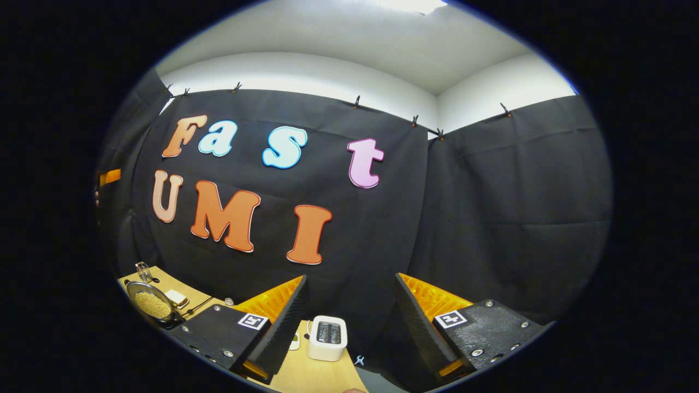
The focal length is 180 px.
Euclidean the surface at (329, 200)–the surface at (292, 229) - 229 mm
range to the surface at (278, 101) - 697 mm
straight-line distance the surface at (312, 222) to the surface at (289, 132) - 488 mm
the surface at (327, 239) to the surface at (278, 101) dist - 826 mm
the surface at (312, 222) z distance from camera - 765 mm
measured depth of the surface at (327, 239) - 787 mm
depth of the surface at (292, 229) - 742 mm
